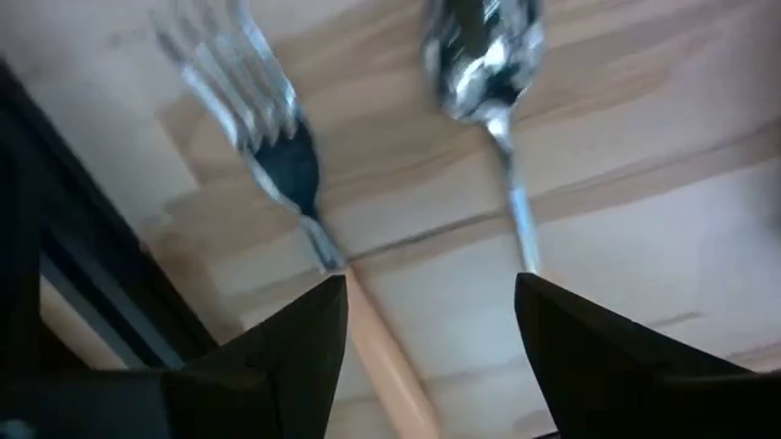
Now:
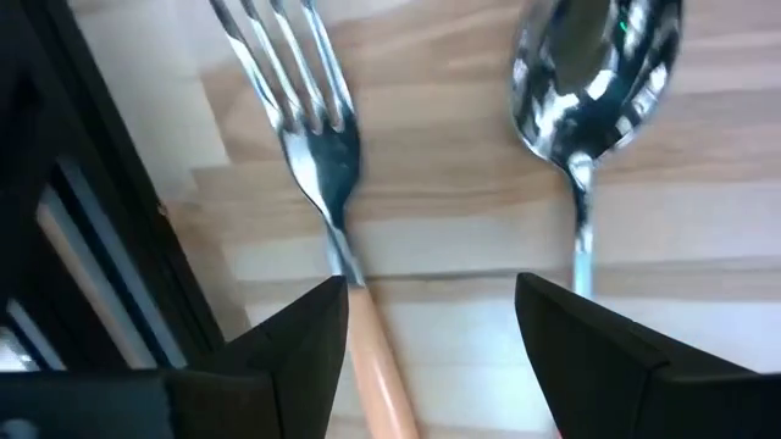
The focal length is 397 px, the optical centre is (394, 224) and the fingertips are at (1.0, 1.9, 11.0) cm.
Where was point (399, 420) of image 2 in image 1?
[410, 392]
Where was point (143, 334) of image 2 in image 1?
[143, 358]
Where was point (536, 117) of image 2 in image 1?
[450, 88]
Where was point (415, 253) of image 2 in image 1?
[385, 226]
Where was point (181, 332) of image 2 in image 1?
[180, 347]
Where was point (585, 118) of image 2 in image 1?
[489, 80]
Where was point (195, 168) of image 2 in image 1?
[167, 200]
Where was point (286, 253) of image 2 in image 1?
[268, 257]
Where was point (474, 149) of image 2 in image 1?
[409, 125]
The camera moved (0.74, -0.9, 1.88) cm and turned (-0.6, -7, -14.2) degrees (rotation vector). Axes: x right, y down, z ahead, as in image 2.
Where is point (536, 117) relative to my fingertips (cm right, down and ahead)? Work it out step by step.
Match in image 1: (450, 88)
Lens distortion: small
Corrected for the turn = (450, 88) rotated by (0.6, 7, 14.2) degrees = (534, 104)
Disparity in y = 104 - 117 = -13 px
Pixels from centre = 104 - 224 = -120 px
Depth = (focal length * move down - pixels from centre * move ahead) / disparity = (397 * (-0.9) - (-120) * 1.88) / (-13) = (-357.3 - (-225.6)) / (-13) = -131.7 / (-13) = 10.1 cm
Right of the camera = (x - centre x) * depth / focal length = (536 - 394) * 10.1 / 397 = 3.6 cm
Down from the camera = (y - centre y) * depth / focal length = (117 - 224) * 10.1 / 397 = -2.7 cm
From the fingertips = (right, down, depth) - fingertips = (3.6, -2.7, 10.1) - (1.0, 1.9, 11.0) = (2.6, -4.6, -0.9) cm
Would closing now pinch that exact spot? no
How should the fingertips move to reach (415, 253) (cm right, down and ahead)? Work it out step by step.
Match in image 1: (385, 226)
Lens distortion: small
Corrected for the turn = (385, 226) rotated by (0.6, 7, 14.2) degrees = (433, 226)
Disparity in y = 226 - 253 = -27 px
Pixels from centre = 226 - 224 = 2 px
Depth = (focal length * move down - pixels from centre * move ahead) / disparity = (397 * (-0.9) - 2 * 1.88) / (-27) = (-357.3 - 3.76) / (-27) = -361.06 / (-27) = 13.4 cm
Right of the camera = (x - centre x) * depth / focal length = (415 - 394) * 13.4 / 397 = 0.7 cm
Down from the camera = (y - centre y) * depth / focal length = (253 - 224) * 13.4 / 397 = 1.0 cm
From the fingertips = (right, down, depth) - fingertips = (0.7, 1.0, 13.4) - (1.0, 1.9, 11.0) = (-0.3, -0.9, 2.4) cm
Would closing now pinch that exact spot? no
